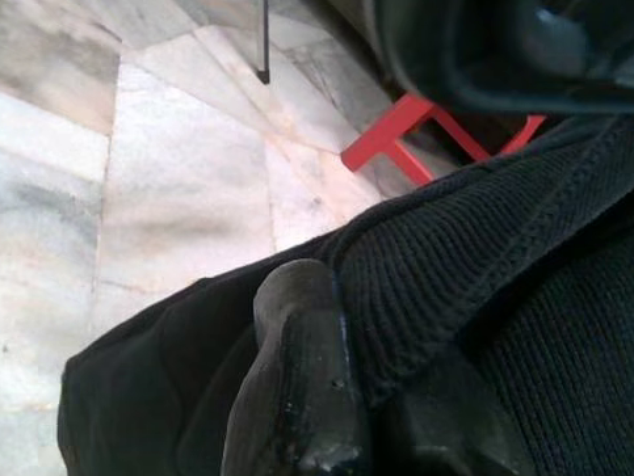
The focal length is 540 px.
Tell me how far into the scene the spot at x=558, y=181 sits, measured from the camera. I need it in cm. 7.4 centimetres
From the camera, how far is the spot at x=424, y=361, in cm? 6.5 centimetres
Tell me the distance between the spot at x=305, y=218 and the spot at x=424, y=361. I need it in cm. 102.5 centimetres
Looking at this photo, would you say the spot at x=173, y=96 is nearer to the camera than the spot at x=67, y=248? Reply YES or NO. NO
